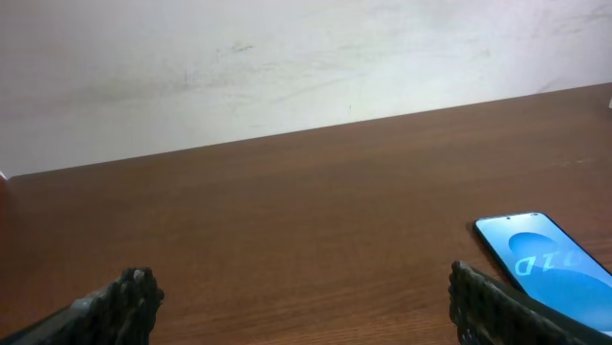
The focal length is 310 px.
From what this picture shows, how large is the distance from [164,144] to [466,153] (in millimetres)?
543

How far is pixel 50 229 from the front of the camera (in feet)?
1.444

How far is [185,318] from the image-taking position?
287 mm

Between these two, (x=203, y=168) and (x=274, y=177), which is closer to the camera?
(x=274, y=177)

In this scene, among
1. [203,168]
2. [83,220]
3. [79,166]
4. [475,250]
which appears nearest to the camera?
[475,250]

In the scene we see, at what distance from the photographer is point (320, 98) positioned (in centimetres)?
59.5

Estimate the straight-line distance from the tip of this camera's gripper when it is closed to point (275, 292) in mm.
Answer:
221

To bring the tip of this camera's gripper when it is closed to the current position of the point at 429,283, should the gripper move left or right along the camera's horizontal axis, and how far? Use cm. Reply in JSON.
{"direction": "right", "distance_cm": 11.4}

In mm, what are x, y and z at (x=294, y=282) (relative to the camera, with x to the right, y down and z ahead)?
(-13, 107, 306)

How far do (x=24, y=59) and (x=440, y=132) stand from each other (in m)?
0.719

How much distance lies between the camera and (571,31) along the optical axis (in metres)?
0.572

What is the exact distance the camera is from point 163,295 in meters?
0.313

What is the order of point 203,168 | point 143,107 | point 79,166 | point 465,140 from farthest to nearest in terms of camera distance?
point 79,166, point 143,107, point 203,168, point 465,140

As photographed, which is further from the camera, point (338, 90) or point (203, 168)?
point (338, 90)

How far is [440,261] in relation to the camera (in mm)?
304

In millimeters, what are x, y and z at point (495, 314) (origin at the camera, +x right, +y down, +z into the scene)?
(46, 34, 74)

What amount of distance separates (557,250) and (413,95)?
39.2cm

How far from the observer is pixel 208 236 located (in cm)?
38.4

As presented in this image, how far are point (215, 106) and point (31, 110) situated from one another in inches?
13.12

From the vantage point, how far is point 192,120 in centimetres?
59.6

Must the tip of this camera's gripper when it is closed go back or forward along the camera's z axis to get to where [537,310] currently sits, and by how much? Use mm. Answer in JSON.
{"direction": "back", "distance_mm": 31}

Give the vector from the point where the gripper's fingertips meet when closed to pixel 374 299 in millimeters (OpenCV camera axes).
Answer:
(62, 79, 182)

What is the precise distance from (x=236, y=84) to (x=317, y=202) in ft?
0.961

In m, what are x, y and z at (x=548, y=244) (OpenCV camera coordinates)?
(0.231, 0.068, 0.294)

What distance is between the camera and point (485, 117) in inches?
22.21

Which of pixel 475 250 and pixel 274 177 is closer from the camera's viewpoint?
pixel 475 250

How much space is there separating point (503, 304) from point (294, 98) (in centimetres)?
55.2
